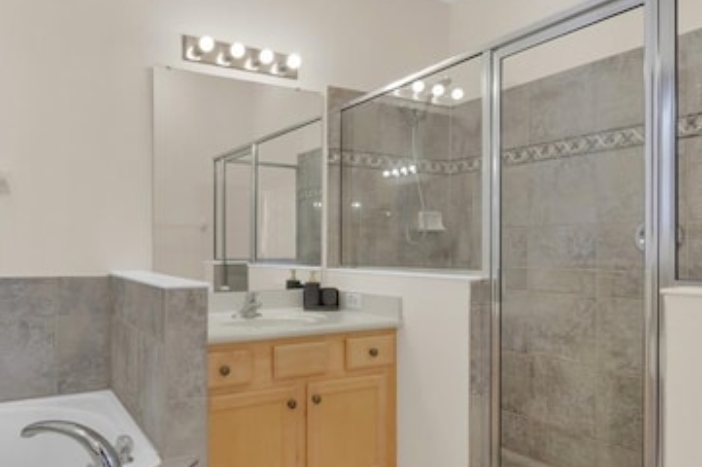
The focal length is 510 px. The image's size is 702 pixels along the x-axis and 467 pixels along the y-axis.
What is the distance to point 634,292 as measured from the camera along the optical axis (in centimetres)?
225

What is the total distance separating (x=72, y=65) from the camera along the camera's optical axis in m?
1.99

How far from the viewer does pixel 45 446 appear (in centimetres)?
155

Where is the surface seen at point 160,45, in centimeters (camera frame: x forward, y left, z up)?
(226, 89, 87)

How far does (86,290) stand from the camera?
197 cm

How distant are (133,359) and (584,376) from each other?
76.3 inches

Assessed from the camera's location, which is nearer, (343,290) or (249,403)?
(249,403)

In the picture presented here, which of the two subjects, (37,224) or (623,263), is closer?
(37,224)

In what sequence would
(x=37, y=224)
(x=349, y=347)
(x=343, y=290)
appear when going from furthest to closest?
(x=343, y=290), (x=349, y=347), (x=37, y=224)

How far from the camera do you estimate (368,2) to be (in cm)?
307

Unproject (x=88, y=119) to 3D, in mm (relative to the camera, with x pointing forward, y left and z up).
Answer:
(2027, 1136, 493)

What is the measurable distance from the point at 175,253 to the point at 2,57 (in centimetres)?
107

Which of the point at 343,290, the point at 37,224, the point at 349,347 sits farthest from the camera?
the point at 343,290

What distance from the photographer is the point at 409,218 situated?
2.85 metres

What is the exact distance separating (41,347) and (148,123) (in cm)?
109

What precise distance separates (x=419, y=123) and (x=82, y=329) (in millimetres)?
2013

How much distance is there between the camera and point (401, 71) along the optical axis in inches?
127

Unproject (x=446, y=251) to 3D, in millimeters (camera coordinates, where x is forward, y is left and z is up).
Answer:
(2580, -420, -97)

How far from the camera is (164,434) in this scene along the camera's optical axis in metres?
1.42

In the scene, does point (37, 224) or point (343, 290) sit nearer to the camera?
point (37, 224)

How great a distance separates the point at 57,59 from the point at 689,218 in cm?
239

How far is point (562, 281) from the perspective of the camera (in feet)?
7.95

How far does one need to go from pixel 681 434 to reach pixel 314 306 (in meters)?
1.57
